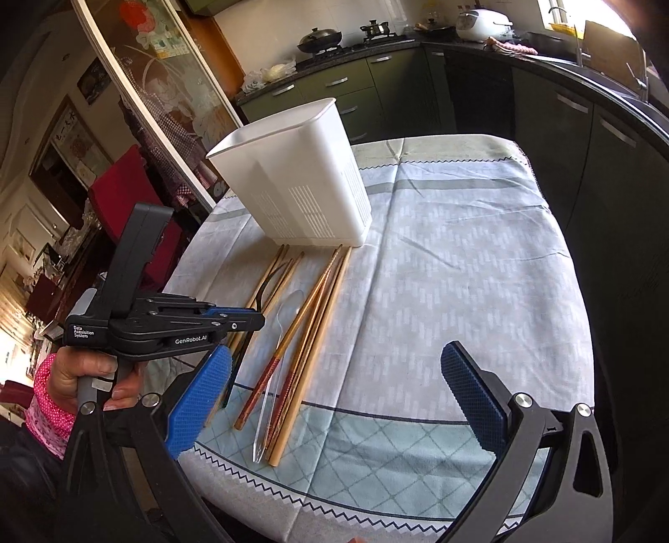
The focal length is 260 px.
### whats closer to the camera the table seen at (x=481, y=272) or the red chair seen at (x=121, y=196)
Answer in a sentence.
I'd say the table.

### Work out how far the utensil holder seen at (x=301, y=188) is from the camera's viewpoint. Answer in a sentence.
Its depth is about 23.4cm.

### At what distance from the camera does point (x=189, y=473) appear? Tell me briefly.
Looks like 18.9cm.

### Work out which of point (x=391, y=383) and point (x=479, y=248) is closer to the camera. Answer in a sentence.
Point (x=391, y=383) is nearer.

